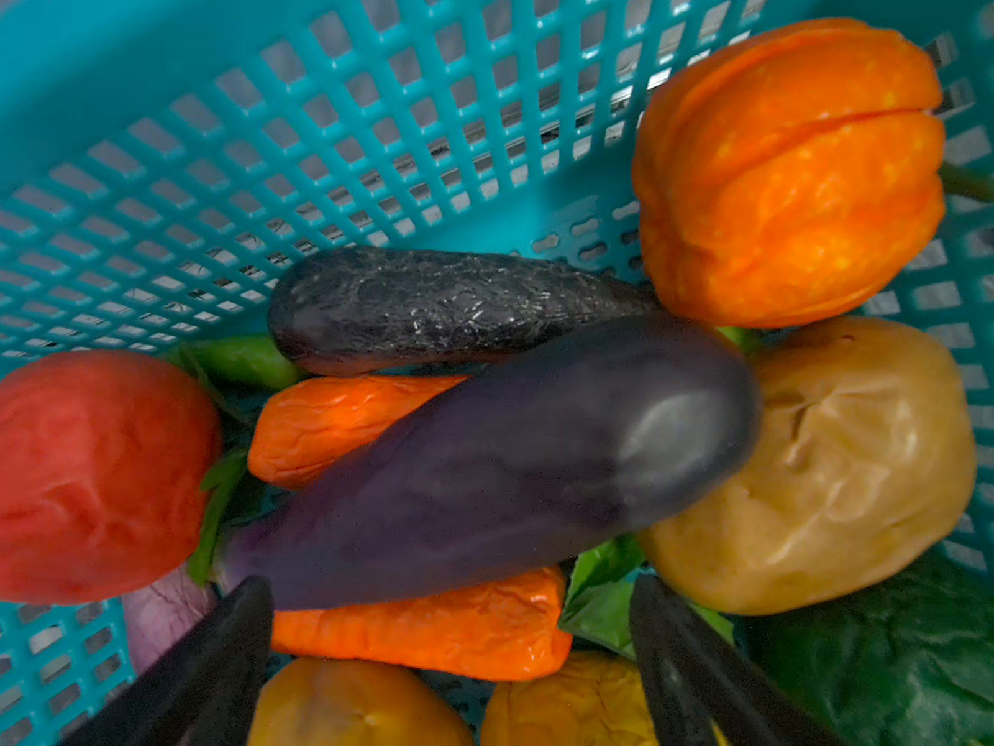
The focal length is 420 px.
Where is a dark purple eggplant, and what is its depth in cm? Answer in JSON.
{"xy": [588, 436], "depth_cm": 9.1}
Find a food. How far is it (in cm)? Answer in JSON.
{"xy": [852, 488], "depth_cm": 9.5}
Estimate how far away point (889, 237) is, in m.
0.086
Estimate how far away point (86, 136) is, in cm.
8.1
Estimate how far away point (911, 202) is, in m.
0.085
